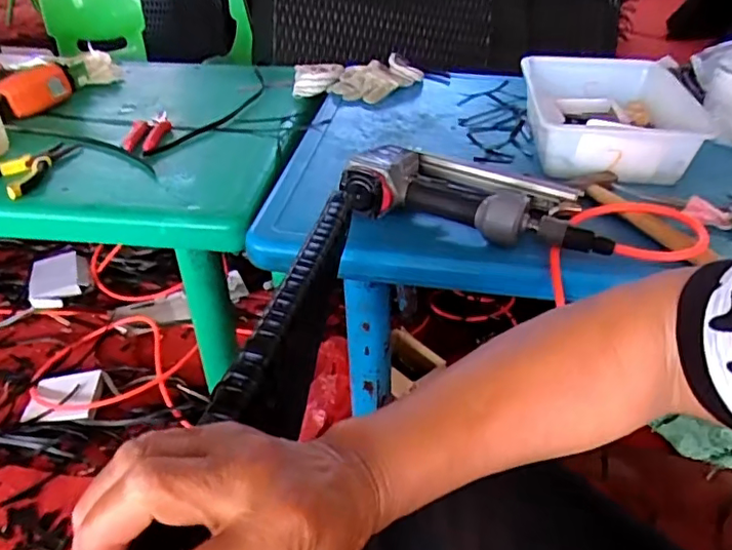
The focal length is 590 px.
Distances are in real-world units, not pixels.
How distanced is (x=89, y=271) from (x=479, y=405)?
4.420 ft

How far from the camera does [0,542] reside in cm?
87.7

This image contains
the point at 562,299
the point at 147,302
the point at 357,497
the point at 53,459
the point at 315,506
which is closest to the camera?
the point at 315,506

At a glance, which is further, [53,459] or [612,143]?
[53,459]

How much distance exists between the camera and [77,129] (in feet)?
3.014

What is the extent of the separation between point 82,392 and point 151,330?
200 millimetres

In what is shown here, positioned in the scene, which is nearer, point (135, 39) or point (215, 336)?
point (215, 336)

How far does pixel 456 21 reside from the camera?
5.880 feet

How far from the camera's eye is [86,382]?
111.8 cm

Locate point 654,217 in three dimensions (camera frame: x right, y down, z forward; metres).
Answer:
(0.318, -0.064, 0.644)

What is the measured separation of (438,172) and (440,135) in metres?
0.184

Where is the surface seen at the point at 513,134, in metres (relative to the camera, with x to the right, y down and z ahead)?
(0.217, -0.206, 0.862)

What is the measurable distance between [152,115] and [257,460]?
35.64 inches

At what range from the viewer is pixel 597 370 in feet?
0.950

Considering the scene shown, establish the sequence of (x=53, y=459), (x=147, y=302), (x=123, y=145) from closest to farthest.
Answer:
(x=123, y=145) < (x=53, y=459) < (x=147, y=302)

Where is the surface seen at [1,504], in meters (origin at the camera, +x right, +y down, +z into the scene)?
(-0.577, 0.363, 0.927)

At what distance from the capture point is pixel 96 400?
1.065 metres

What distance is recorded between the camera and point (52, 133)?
35.32 inches

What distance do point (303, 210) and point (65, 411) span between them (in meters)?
0.674

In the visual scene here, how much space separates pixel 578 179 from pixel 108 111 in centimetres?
76.5

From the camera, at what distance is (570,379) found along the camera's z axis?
290mm

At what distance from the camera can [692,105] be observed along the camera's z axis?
2.750 ft

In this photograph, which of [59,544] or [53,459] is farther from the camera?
[53,459]
